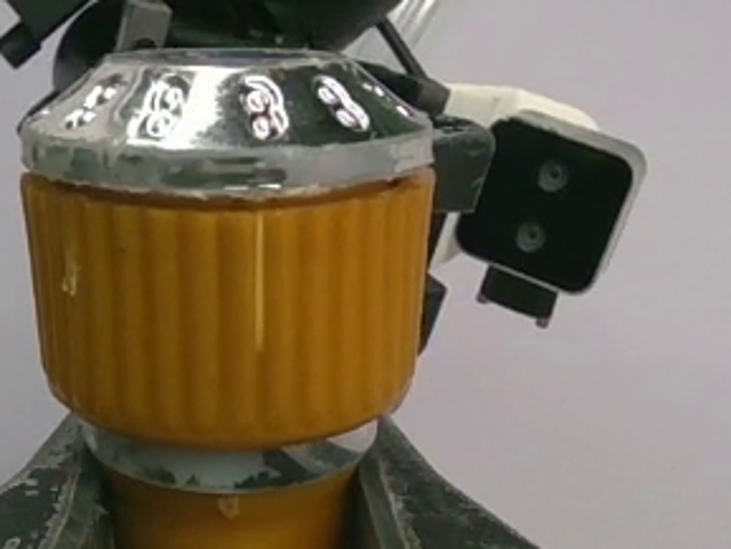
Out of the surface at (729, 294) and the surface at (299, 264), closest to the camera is the surface at (299, 264).
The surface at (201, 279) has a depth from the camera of nine centimetres.
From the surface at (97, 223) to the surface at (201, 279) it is one centimetre.
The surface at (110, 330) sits nine centimetres from the camera.
